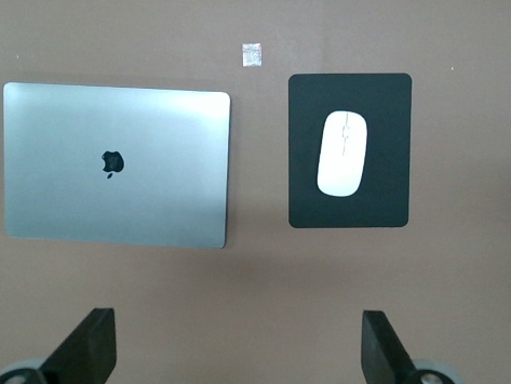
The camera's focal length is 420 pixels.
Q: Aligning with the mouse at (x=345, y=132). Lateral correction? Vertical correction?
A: right 0.115 meters, up 0.066 meters
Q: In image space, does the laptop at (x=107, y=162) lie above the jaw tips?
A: yes
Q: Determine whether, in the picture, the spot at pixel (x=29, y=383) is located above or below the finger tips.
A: below
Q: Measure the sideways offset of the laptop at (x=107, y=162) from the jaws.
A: left 0.203 meters
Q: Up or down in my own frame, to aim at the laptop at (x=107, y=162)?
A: up
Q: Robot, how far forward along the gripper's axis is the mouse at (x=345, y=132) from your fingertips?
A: approx. 0.403 meters
